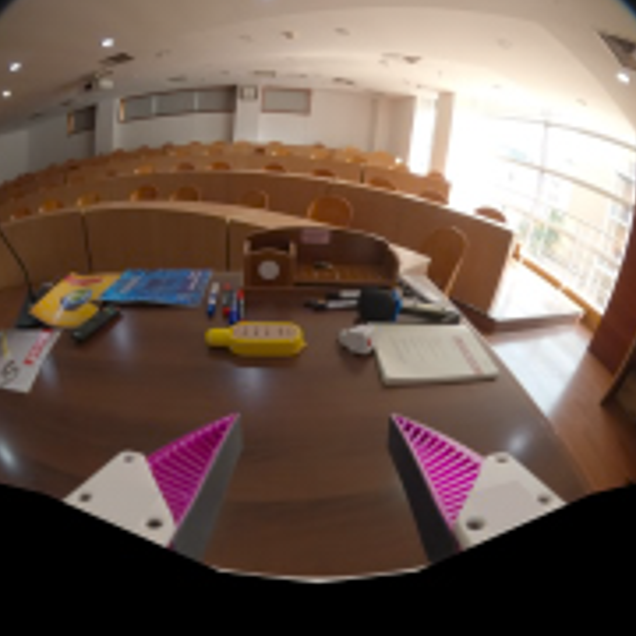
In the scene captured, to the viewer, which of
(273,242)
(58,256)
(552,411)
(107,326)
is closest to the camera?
(107,326)

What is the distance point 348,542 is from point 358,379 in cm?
29.4

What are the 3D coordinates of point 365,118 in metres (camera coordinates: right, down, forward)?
(1.146, -4.740, 6.202)

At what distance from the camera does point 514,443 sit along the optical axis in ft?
1.338

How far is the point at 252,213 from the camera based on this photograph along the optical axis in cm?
209.3

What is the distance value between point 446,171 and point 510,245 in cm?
343.0

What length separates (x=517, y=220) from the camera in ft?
13.094

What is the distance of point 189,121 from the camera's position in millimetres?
5747

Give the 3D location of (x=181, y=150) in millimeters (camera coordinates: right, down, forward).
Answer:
(-2544, -3089, 4724)

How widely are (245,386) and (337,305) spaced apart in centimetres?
32.7

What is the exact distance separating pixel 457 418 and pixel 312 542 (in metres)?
0.310

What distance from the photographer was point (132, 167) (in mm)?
3906

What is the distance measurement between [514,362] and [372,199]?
1.923 m

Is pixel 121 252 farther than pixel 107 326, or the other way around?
pixel 121 252

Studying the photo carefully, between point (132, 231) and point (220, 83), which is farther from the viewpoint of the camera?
point (220, 83)

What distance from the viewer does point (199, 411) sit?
0.436 meters

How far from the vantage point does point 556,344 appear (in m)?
2.435

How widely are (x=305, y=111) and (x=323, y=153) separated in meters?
2.541

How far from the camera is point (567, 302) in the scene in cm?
299.8

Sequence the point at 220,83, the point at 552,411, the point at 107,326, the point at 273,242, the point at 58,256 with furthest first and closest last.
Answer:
the point at 220,83, the point at 58,256, the point at 552,411, the point at 273,242, the point at 107,326

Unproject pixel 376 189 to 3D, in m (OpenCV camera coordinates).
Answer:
(0.543, -1.192, 2.662)

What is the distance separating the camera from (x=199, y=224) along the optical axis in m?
2.041

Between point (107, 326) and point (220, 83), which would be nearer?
point (107, 326)
